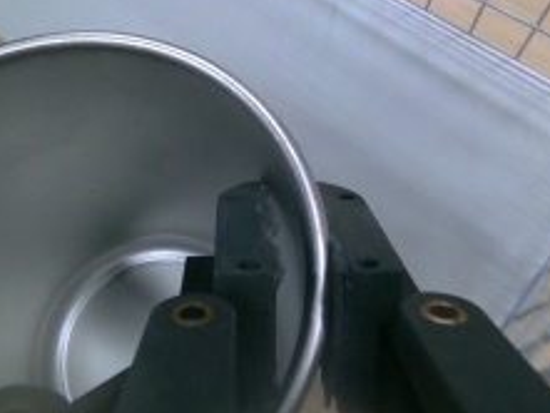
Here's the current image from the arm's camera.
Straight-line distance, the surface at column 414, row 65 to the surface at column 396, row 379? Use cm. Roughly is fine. Around 21 cm, point to point.
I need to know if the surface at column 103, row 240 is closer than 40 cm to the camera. Yes.
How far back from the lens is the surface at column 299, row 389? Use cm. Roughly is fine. It's about 8 cm away.
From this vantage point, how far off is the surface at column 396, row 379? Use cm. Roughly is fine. Its depth is about 8 cm.
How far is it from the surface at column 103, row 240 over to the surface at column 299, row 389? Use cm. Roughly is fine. Straight line: 11 cm.
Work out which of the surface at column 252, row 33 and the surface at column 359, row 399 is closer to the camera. The surface at column 359, row 399 is closest.
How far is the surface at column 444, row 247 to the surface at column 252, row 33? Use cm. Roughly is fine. approx 14 cm
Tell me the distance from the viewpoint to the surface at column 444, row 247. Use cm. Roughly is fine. That's 22 cm.
